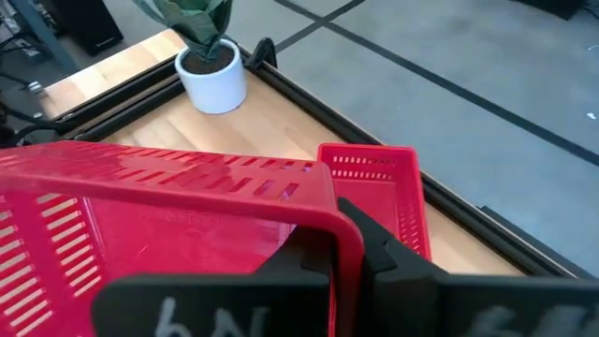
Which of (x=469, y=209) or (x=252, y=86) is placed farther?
(x=252, y=86)

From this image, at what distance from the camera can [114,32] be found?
2077mm

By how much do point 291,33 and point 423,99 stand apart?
994mm

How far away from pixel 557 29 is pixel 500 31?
33.9cm

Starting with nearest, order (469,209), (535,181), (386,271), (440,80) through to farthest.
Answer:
(386,271), (469,209), (535,181), (440,80)

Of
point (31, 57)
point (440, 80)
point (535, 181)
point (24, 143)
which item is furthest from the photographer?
point (31, 57)

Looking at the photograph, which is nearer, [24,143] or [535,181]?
[24,143]

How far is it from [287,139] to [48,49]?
6.674 feet

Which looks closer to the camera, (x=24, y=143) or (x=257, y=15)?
(x=24, y=143)

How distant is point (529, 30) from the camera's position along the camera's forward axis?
6.031 ft

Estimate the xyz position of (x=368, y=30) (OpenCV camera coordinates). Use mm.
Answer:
(446, -884, 1944)

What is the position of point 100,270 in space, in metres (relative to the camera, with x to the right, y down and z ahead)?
(-0.125, 0.064, 0.188)

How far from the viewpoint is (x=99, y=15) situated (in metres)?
1.954

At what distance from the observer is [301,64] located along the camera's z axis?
182.1 cm

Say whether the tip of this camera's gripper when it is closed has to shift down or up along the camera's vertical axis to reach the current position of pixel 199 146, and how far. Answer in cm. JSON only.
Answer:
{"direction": "up", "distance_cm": 5.0}

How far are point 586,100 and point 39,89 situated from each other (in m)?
2.153

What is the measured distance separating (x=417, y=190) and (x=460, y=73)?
5.362ft

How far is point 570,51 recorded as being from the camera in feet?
5.638

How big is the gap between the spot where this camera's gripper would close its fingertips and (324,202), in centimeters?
3.5

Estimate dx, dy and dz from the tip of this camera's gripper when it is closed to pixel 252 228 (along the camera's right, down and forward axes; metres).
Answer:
(-0.034, 0.013, 0.044)

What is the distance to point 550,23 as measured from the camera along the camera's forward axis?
1.863m

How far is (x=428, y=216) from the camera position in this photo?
0.375 metres

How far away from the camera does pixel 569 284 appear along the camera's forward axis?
0.034 m

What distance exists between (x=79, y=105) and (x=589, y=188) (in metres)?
1.751

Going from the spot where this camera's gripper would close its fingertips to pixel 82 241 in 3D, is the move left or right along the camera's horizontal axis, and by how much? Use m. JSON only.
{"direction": "left", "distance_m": 0.141}

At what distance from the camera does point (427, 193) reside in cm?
37.8

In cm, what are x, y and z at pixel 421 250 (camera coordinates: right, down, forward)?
(12.0, 8.1, 29.4)
